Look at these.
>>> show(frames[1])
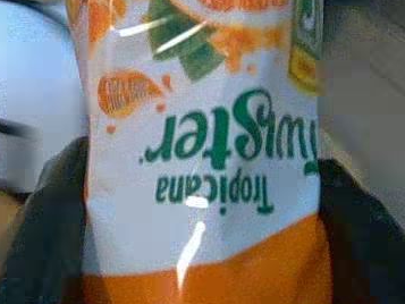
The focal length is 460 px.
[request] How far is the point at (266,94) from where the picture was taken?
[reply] About 6.7 cm.
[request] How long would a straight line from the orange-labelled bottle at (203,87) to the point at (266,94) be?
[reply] About 0.9 cm.
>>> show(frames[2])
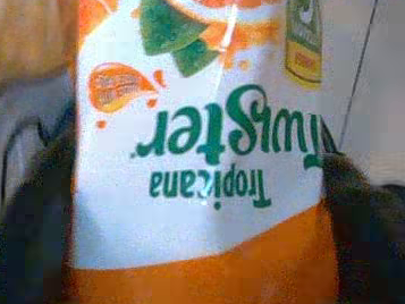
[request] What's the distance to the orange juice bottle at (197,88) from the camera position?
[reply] About 6.8 cm.
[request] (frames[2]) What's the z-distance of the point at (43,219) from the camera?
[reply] About 6.5 cm.
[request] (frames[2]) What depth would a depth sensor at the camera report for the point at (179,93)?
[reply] About 6.8 cm.
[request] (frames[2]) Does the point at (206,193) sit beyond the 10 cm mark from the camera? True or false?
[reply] False.
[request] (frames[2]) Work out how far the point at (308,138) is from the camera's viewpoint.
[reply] About 7.5 cm.
